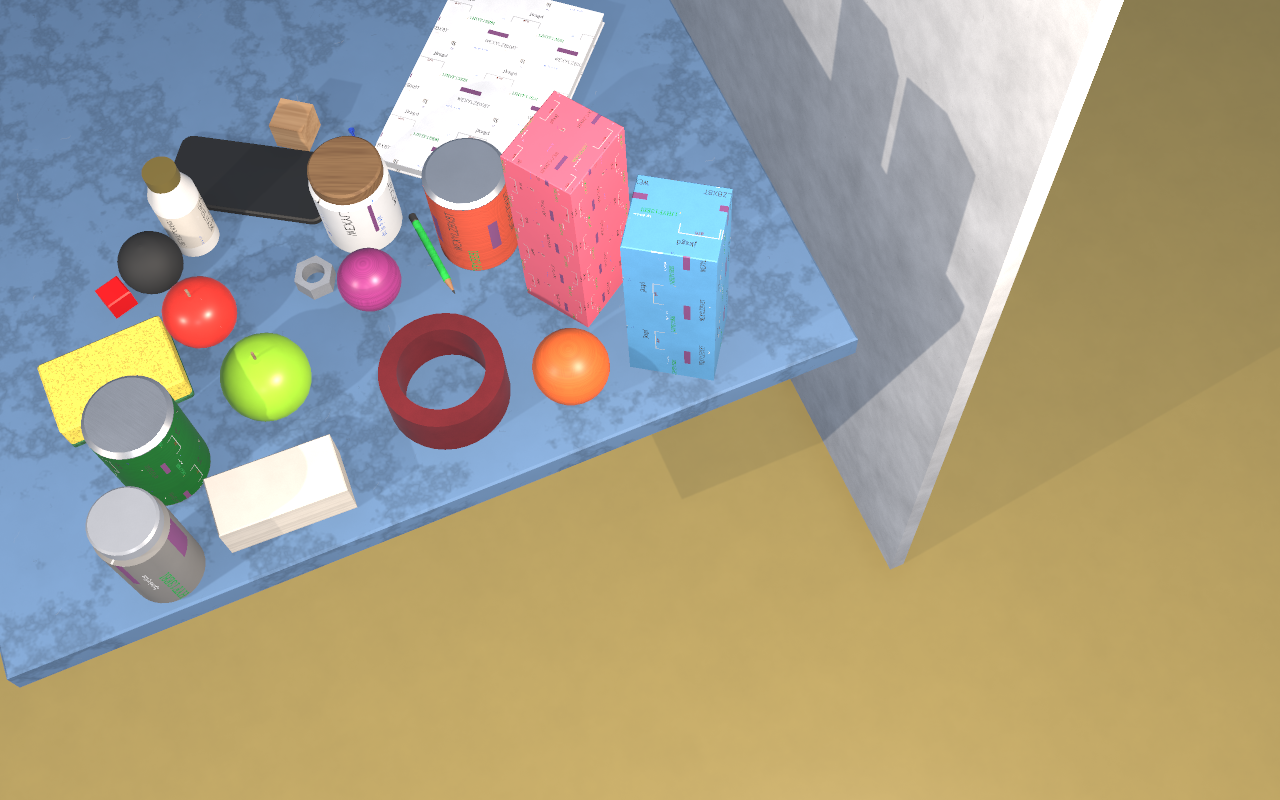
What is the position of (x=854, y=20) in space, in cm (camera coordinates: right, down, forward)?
(20.0, -35.5, 139.4)

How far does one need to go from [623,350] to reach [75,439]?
480 mm

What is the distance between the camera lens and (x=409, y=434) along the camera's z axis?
1.279 metres

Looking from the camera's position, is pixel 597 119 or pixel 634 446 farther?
pixel 634 446

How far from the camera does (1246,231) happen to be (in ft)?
7.286

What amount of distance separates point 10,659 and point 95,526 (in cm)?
17.2

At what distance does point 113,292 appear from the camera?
1336 mm

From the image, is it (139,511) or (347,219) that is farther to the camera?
(347,219)

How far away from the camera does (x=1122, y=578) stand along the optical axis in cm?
199.9

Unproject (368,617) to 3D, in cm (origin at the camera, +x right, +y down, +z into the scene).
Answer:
(-36.6, 29.3, 200.9)

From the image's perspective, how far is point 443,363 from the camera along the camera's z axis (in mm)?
1321

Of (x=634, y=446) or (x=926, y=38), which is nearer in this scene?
(x=926, y=38)

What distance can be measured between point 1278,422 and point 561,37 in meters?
1.222

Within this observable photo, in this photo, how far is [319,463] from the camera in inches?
48.74

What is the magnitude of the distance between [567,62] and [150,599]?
2.066 feet

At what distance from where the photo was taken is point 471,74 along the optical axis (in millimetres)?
1438

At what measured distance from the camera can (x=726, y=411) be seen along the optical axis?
6.963 ft
